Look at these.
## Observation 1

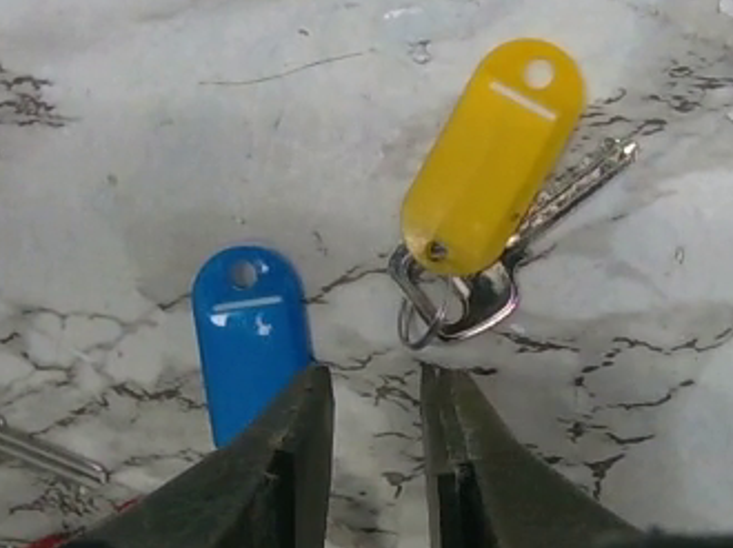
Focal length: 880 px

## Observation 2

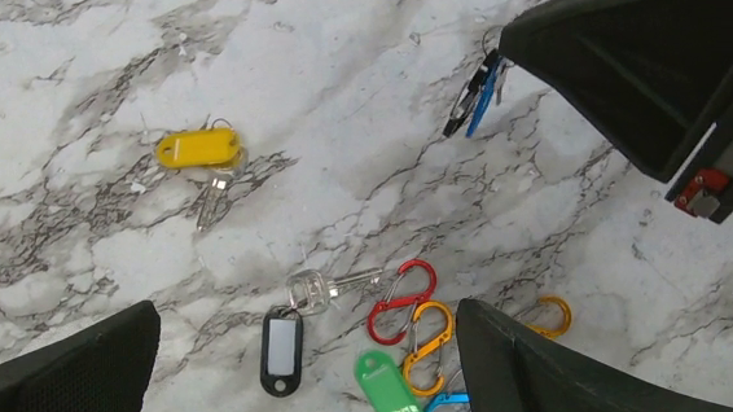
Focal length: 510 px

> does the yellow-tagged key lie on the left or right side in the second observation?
left
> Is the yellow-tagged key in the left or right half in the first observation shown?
right
